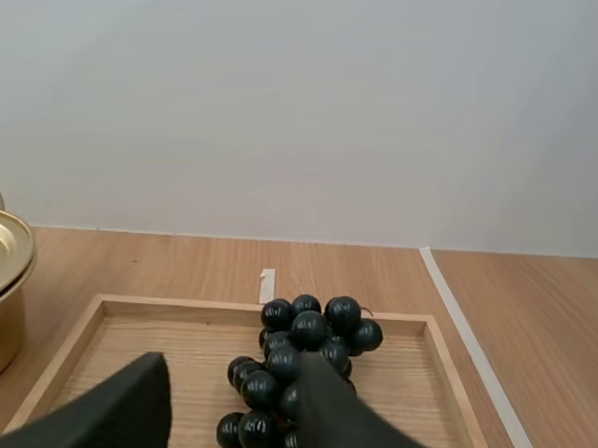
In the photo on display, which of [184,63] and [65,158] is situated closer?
[184,63]

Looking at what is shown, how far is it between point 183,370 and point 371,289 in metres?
0.190

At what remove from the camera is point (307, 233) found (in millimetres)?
494

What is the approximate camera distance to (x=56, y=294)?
38.4 cm

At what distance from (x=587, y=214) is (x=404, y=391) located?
0.318 metres

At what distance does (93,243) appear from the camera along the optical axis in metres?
0.465

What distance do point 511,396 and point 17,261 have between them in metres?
0.339

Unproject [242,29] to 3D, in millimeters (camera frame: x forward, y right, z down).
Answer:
(407, -49, -167)

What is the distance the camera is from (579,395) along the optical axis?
1.049 ft

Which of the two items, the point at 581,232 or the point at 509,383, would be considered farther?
the point at 581,232

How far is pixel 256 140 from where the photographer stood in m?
0.450

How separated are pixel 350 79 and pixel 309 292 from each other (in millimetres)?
195

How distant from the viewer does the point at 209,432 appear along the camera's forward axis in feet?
0.859

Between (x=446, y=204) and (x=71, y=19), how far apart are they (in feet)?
1.268

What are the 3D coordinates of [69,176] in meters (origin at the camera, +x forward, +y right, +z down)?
(0.465, -0.231, -0.047)

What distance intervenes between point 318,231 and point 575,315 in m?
0.248

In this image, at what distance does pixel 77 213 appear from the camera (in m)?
0.482

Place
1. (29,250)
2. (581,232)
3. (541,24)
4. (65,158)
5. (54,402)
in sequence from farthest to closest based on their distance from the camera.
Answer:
(581,232), (65,158), (541,24), (29,250), (54,402)

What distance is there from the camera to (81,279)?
407mm

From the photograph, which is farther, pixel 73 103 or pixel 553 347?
pixel 73 103

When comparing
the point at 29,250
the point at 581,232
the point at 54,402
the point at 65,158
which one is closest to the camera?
the point at 54,402

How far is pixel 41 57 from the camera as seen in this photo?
41.4 cm

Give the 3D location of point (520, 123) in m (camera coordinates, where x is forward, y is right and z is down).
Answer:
(0.446, 0.207, -0.094)
